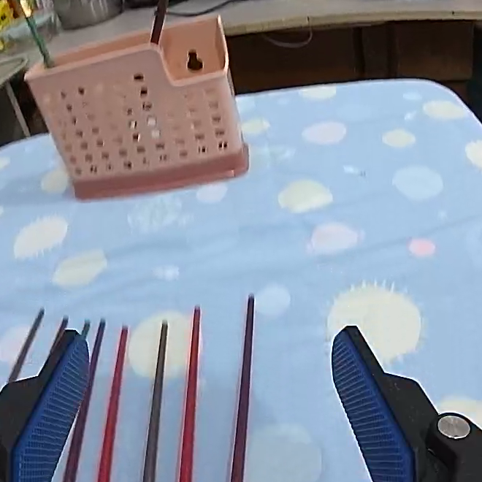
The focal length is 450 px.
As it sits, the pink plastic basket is fourteen centimetres tall.
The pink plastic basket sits forty centimetres from the camera.
